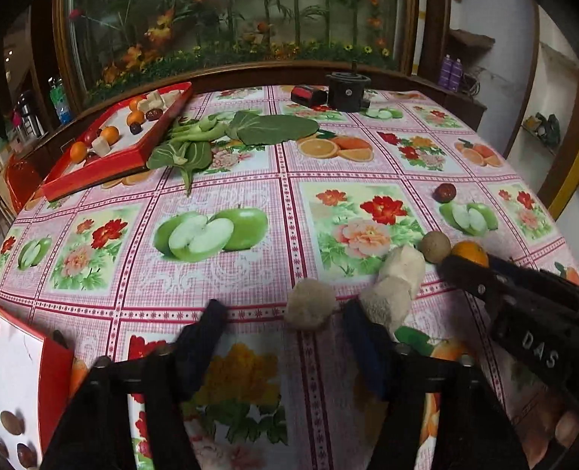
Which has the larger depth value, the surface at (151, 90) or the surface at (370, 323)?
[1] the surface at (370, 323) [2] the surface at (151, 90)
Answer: [2] the surface at (151, 90)
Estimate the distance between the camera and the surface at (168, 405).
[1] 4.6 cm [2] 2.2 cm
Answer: [1] 4.6 cm
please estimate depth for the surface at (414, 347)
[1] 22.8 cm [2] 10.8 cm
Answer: [2] 10.8 cm
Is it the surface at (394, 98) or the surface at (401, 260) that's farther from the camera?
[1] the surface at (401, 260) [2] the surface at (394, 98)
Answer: [2] the surface at (394, 98)
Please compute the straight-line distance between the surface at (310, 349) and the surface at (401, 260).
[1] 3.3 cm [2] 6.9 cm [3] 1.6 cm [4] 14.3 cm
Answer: [2] 6.9 cm
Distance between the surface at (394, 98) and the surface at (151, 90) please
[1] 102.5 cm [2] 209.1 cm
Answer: [1] 102.5 cm
